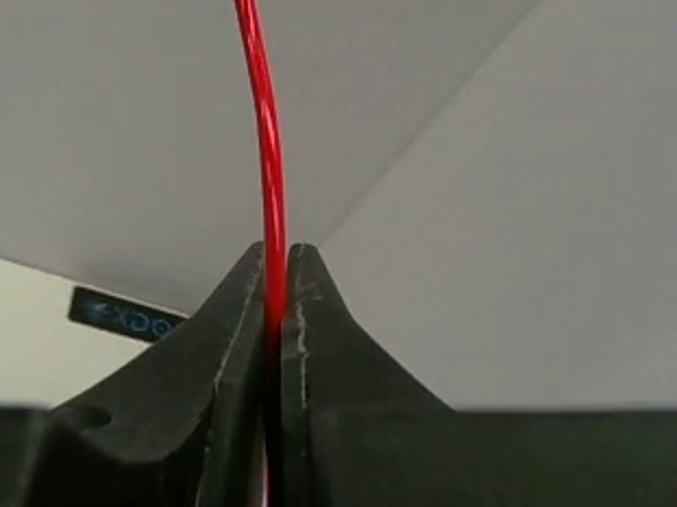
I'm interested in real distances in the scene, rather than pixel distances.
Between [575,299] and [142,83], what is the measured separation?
30.5 centimetres

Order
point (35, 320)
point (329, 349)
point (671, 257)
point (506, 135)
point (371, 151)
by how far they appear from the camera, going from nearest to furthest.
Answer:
1. point (329, 349)
2. point (671, 257)
3. point (506, 135)
4. point (371, 151)
5. point (35, 320)

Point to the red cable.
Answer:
(249,5)

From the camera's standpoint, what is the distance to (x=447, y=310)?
48.8 cm

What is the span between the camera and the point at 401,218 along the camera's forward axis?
56.6 cm

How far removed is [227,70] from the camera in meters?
0.54

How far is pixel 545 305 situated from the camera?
41.5cm

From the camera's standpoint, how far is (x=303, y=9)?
1.642ft

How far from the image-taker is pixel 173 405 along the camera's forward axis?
0.263ft

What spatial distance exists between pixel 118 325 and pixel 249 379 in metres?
0.63

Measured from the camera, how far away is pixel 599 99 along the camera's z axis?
1.387 feet

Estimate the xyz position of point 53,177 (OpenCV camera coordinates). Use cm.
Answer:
(-20.6, -5.5, 60.9)

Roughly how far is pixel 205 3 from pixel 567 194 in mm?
237

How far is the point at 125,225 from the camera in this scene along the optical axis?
0.65m

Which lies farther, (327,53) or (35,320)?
(35,320)

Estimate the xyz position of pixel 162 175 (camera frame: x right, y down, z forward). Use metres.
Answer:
(-0.127, -0.057, 0.610)

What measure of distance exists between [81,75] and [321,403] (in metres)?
0.50

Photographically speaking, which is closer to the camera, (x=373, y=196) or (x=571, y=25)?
(x=571, y=25)
